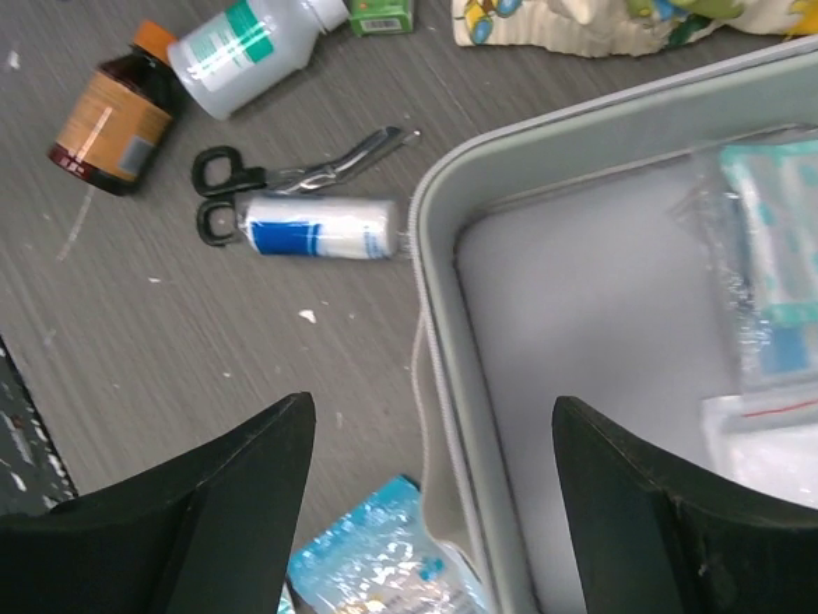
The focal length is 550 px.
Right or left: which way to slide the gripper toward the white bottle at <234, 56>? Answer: Left.
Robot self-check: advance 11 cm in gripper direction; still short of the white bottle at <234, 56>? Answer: Yes.
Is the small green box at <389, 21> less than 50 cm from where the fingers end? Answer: Yes.
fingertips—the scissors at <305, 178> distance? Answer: Approx. 22.7 cm.
